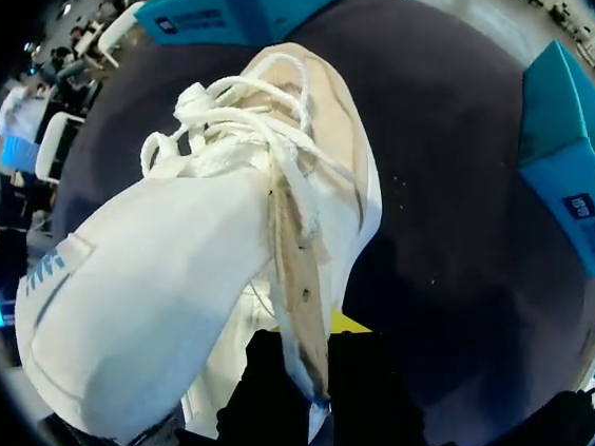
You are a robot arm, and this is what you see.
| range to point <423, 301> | 8 in |
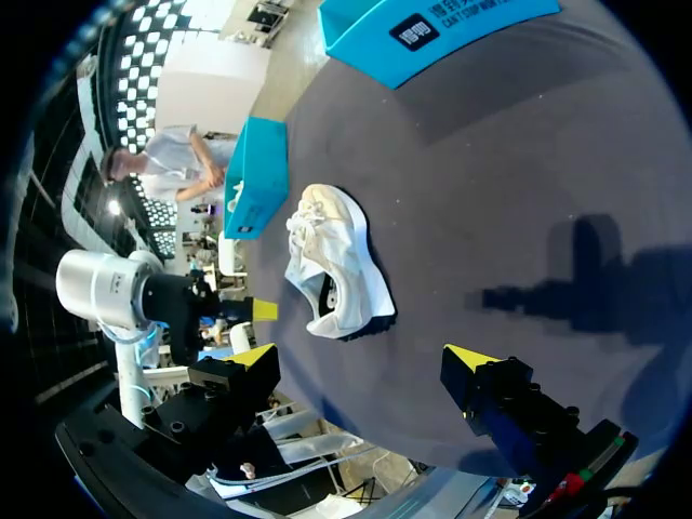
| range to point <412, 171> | 12 in |
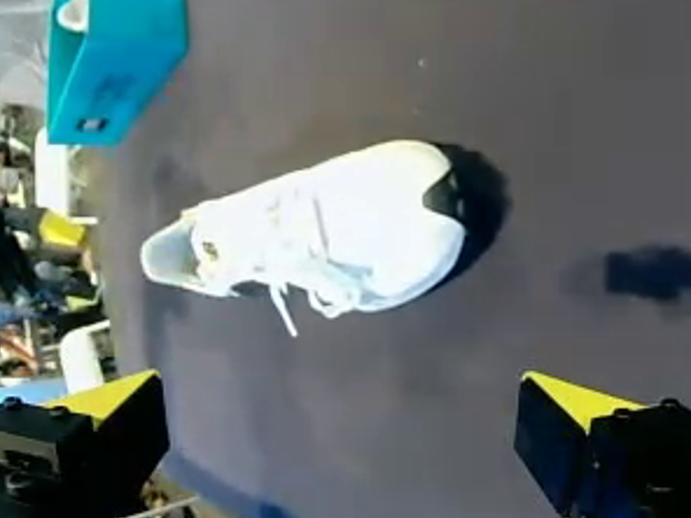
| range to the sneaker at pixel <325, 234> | 12 in |
